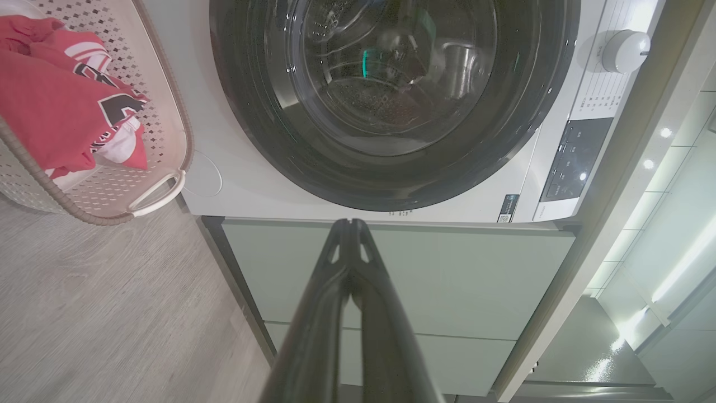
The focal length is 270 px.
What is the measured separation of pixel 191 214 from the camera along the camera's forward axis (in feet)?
2.275

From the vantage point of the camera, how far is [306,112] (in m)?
0.472

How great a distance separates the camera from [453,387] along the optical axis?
1040mm

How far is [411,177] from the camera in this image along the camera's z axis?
0.483m

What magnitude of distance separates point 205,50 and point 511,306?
87.4cm

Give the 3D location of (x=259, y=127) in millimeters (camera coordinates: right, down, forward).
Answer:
(-162, -140, 445)

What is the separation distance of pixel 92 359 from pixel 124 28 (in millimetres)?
536

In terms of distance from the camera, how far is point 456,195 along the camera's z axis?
0.482 m

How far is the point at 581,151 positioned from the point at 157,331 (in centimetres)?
91.4

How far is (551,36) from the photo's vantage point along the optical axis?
33.1 centimetres

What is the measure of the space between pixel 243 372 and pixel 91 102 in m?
0.953

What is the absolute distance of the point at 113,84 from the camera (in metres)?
0.330

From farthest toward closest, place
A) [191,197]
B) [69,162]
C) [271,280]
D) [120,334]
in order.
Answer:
[271,280]
[191,197]
[120,334]
[69,162]

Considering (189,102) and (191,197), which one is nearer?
(189,102)

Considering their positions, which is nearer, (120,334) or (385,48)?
(385,48)

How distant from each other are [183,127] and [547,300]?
903mm

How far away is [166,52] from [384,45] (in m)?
0.356

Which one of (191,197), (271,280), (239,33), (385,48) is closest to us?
(239,33)

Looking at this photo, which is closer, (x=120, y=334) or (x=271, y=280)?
(x=120, y=334)

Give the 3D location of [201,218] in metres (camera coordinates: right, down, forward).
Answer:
(-0.422, 0.012, 0.728)

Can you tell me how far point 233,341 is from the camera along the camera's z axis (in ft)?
2.900

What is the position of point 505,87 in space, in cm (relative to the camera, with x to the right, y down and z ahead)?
(21.0, -18.1, 38.5)

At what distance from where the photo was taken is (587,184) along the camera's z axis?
50.3 centimetres
